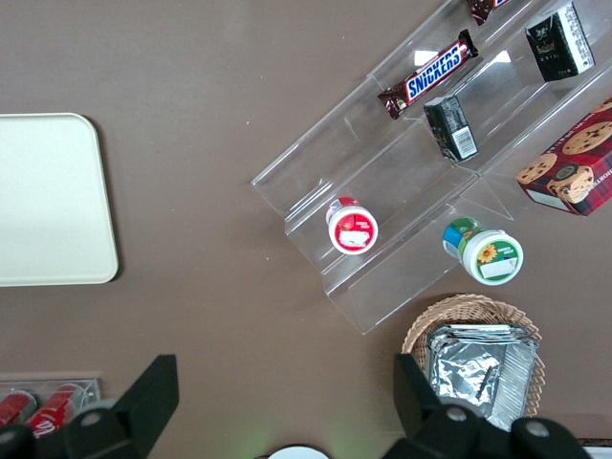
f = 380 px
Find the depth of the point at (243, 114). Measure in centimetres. Around 53.4 centimetres.
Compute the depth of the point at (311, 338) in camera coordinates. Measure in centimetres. About 62.9 centimetres.
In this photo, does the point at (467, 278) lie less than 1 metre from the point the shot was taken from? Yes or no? Yes.
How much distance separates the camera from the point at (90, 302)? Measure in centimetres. 60.6 centimetres or so.
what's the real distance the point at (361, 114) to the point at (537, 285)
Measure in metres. Roughly 0.395 metres.
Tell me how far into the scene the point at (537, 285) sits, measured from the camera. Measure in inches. It's roughly 24.2 inches from the lens.
